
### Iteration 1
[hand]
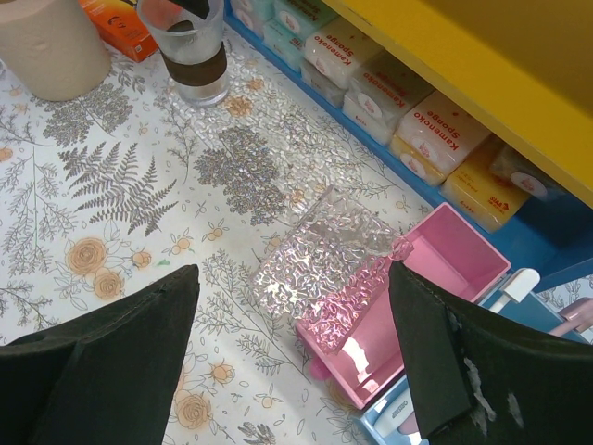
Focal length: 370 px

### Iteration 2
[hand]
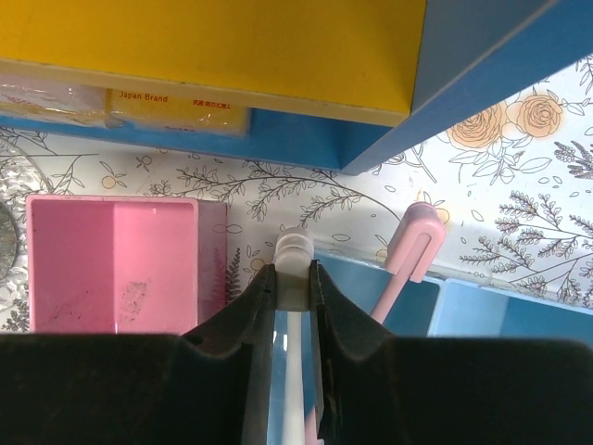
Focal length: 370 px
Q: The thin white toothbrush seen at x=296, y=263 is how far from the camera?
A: 0.137 metres
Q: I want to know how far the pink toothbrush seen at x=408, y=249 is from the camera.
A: 0.140 metres
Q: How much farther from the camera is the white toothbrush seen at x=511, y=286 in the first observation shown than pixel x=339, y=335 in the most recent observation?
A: 0.190 metres
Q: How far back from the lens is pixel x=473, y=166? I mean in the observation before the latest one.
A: 0.359 metres
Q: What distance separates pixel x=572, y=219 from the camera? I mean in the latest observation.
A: 0.227 metres
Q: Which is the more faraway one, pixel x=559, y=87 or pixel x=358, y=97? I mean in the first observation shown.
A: pixel x=358, y=97
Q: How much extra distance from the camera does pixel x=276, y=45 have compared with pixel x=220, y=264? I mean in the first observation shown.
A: 0.076 metres
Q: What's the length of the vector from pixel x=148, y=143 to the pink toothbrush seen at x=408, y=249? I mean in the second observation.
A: 0.161 metres
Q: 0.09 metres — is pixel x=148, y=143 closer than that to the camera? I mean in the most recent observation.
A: no
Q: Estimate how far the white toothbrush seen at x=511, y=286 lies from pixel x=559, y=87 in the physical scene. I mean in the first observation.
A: 0.155 metres
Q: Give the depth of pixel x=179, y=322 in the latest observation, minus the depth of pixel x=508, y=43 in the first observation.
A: -0.065 metres
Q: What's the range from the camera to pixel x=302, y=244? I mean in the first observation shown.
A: 0.269 metres
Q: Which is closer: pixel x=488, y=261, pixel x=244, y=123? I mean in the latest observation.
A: pixel x=244, y=123
